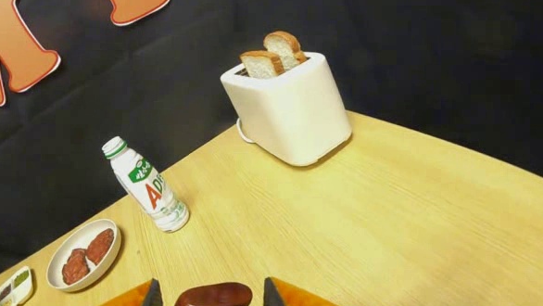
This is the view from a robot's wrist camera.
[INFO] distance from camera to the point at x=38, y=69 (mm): 505
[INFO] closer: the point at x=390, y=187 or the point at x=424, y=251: point at x=424, y=251
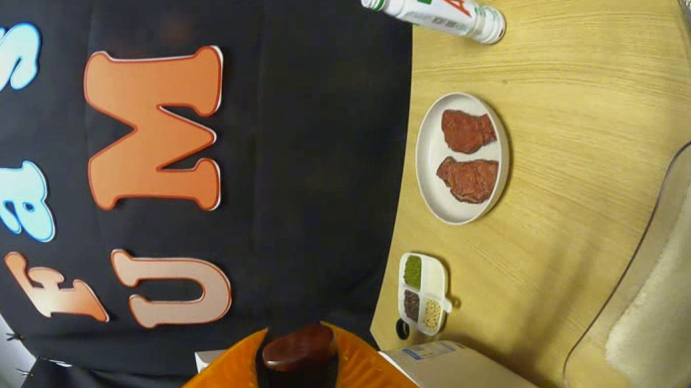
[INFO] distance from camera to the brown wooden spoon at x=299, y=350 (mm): 100
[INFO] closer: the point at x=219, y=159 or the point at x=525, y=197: point at x=525, y=197
